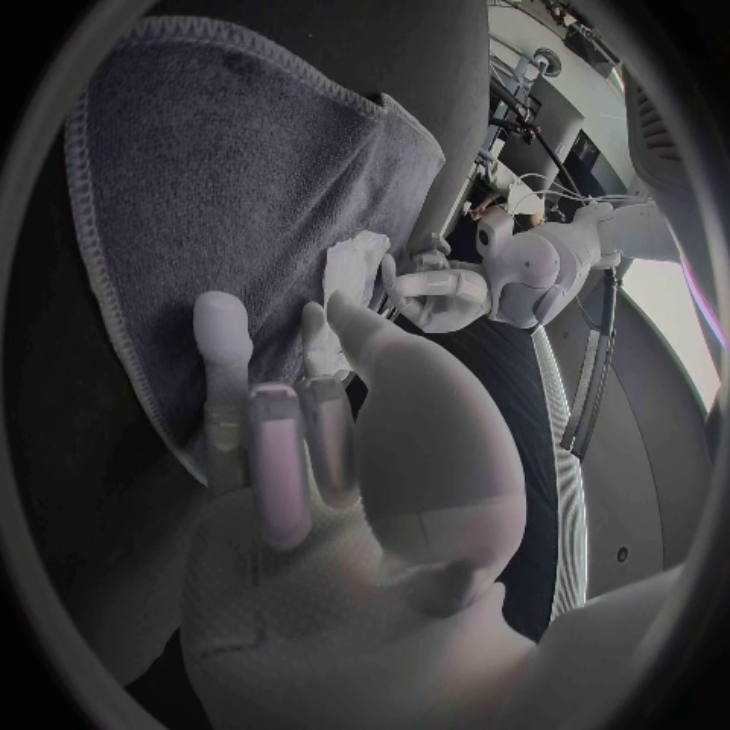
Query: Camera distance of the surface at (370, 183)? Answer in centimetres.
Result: 11.2 centimetres
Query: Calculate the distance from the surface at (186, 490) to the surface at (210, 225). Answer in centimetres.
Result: 14.0 centimetres
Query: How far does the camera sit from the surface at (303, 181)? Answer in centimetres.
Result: 7.3 centimetres
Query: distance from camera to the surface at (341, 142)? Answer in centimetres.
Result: 7.1 centimetres
